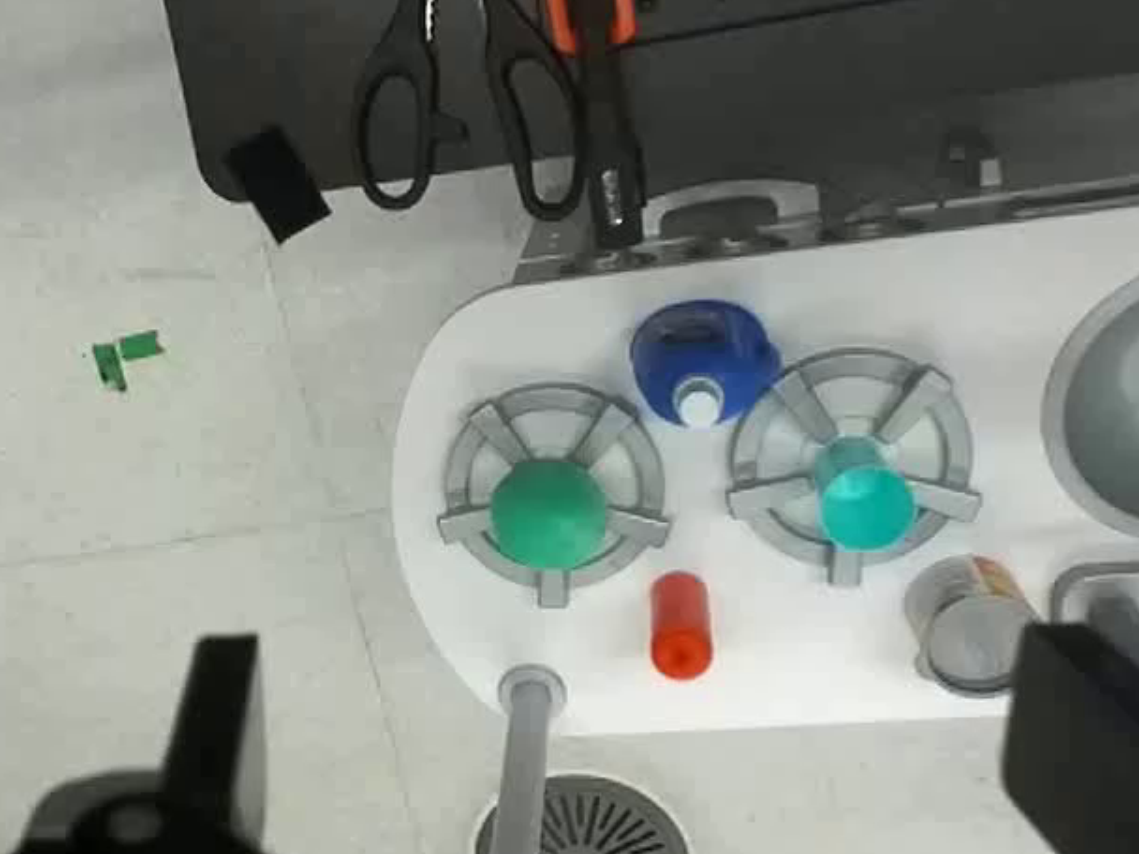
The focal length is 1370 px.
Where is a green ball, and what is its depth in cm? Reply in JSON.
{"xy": [549, 502], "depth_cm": 77.8}
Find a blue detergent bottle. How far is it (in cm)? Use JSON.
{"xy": [707, 366], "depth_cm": 71.1}
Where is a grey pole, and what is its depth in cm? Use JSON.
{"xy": [532, 693], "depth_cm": 88.9}
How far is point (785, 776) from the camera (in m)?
1.446
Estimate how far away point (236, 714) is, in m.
0.133
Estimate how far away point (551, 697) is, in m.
0.888
